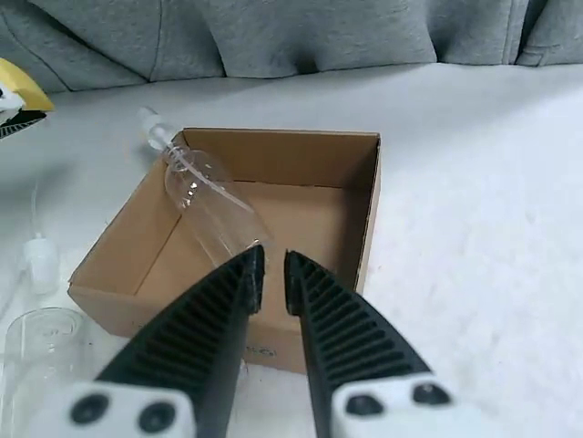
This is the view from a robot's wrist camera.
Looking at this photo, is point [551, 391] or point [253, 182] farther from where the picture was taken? point [253, 182]
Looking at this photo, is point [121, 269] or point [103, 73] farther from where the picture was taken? point [103, 73]
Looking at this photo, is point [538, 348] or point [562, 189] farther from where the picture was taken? point [562, 189]
